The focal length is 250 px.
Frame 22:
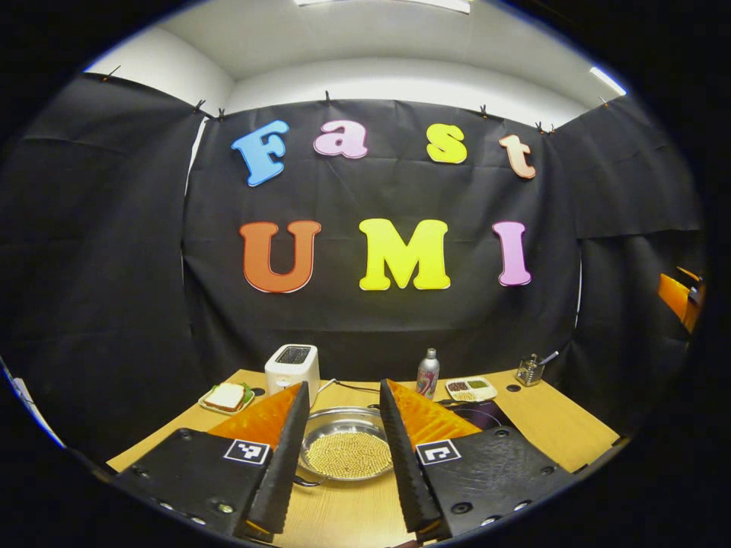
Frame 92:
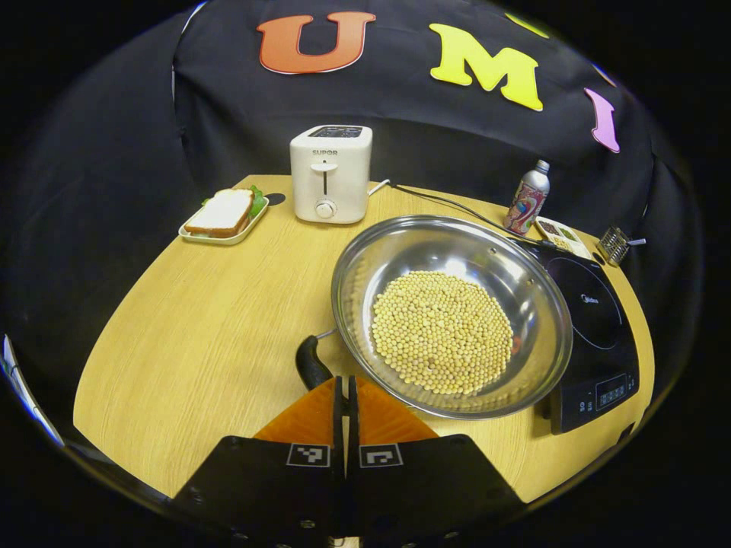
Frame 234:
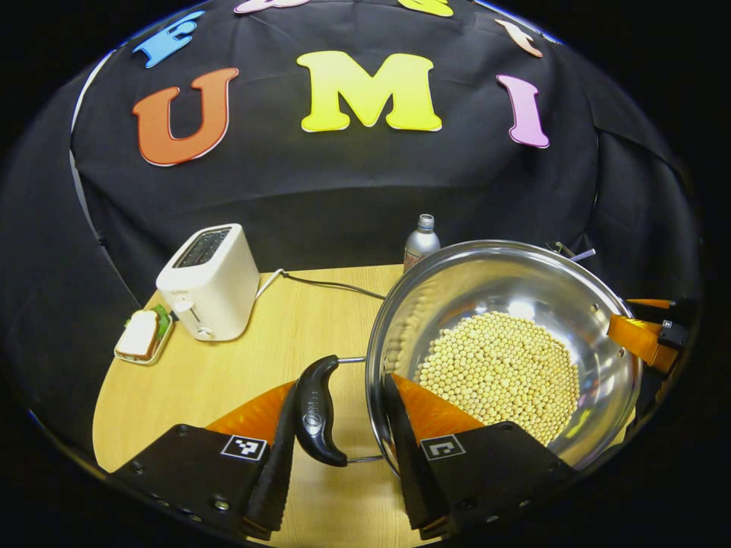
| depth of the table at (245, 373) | 32 centimeters |
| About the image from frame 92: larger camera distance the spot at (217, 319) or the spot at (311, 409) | The spot at (217, 319) |
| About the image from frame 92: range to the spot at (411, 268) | 31 centimeters |
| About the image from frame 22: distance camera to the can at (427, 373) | 60 centimeters |
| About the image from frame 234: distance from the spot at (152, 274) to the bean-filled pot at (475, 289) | 85 centimeters |
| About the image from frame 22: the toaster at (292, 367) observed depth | 56 centimeters |
